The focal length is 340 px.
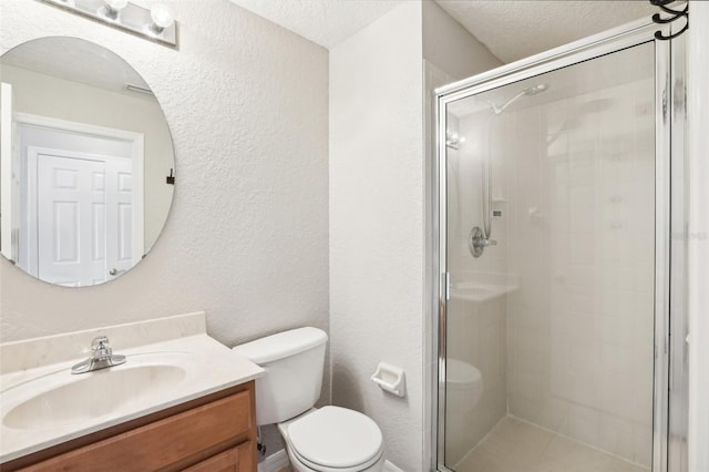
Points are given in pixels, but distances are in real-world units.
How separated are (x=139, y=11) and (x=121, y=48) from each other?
0.57 ft

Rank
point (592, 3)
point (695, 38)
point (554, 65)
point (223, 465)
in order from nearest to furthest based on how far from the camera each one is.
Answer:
point (695, 38) → point (223, 465) → point (554, 65) → point (592, 3)

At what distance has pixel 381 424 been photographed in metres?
1.76

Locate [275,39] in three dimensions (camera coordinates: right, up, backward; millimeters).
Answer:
(-408, 1013, -1763)

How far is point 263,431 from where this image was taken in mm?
1732

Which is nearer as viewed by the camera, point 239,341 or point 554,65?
point 554,65

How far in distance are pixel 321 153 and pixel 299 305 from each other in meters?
0.88

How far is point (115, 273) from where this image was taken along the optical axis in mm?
1313

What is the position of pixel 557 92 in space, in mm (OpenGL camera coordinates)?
(899, 634, -1512)

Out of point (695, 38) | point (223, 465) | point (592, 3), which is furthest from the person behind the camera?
point (592, 3)

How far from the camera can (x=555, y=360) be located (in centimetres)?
197

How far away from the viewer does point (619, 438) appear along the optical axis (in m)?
1.69

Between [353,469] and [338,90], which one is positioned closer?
[353,469]

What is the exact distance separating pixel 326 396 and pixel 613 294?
165cm

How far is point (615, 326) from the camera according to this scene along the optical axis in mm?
1743

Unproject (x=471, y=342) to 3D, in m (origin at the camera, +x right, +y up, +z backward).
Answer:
(0.62, -0.57, -1.81)

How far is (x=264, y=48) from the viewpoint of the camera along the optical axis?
5.65 ft

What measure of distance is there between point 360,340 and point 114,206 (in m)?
1.30

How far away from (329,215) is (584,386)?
1727mm

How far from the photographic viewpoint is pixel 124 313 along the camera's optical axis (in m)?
1.33

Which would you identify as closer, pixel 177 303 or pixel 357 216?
pixel 177 303

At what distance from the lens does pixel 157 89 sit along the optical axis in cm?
140

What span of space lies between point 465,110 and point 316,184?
876mm
